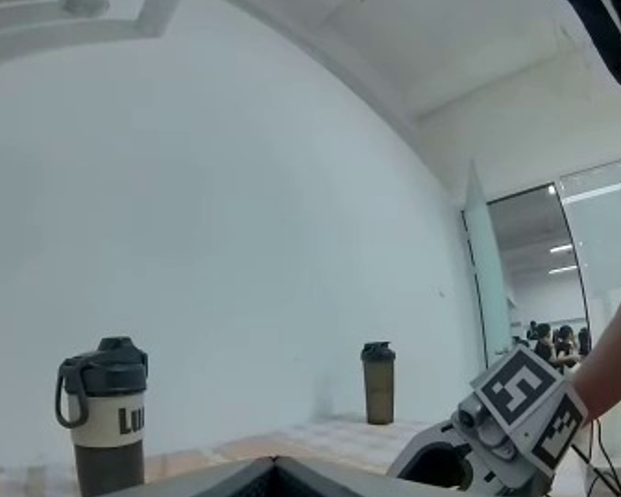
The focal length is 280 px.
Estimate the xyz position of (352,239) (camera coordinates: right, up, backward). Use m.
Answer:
(0.162, 0.038, -1.105)

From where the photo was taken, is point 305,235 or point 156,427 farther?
point 305,235

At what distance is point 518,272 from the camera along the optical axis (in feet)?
9.548

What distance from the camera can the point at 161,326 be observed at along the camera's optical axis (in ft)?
1.628

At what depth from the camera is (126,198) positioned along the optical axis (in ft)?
1.750

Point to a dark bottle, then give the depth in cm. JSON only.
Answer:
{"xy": [109, 420], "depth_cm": 18.8}

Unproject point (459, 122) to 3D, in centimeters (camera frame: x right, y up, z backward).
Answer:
(149.7, 131.4, -269.2)

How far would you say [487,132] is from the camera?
8.382ft

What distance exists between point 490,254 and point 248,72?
2217mm

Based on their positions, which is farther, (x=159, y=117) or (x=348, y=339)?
(x=348, y=339)

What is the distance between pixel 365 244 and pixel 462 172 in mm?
2076

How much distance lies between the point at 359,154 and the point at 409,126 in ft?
5.557

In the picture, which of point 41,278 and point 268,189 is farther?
point 268,189

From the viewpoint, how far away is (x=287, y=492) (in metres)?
0.072

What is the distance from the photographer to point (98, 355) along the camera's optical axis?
21.7 cm

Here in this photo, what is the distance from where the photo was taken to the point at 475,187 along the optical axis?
2.332 metres

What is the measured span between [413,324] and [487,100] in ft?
8.544

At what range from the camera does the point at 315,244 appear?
92.8cm
